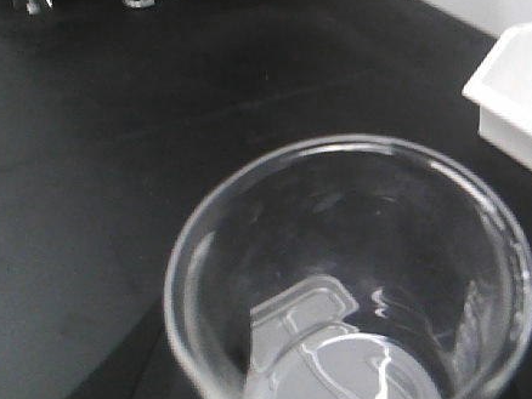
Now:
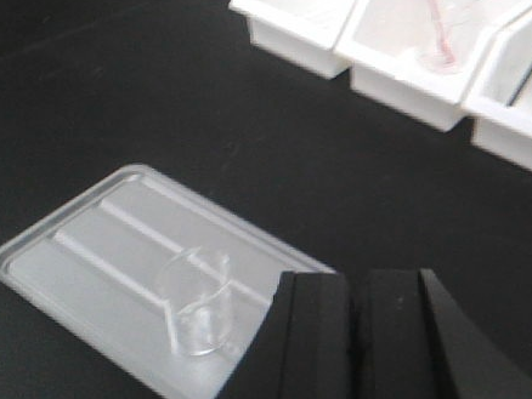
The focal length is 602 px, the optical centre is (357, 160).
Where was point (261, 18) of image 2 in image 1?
[499, 114]
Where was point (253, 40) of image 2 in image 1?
[481, 131]
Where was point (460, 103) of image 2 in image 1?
out of view
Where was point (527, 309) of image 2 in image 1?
out of view
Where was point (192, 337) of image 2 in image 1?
out of view
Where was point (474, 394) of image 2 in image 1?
on the gripper
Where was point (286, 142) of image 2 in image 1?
hidden
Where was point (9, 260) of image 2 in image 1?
hidden
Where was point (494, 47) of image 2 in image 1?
out of view
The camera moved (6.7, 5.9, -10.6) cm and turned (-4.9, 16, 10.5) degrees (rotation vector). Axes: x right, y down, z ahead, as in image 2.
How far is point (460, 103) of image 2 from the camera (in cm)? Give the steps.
Same point in image 1: out of view, so can't triangulate
Depth by eye: about 58.6 cm
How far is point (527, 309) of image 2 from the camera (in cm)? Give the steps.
Same point in image 1: out of view, so can't triangulate
Depth by eye: about 46.9 cm
